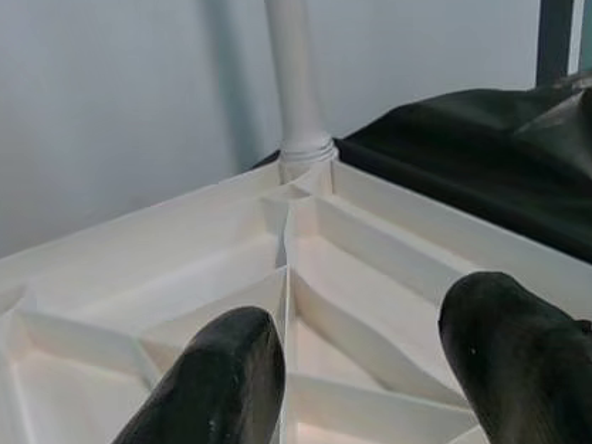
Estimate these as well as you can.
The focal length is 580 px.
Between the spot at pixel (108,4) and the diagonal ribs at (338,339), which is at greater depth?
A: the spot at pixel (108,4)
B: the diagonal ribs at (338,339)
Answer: A
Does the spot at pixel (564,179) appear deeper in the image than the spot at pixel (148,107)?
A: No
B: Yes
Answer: A
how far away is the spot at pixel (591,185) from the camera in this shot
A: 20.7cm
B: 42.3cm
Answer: B
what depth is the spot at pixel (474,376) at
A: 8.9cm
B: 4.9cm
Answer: A
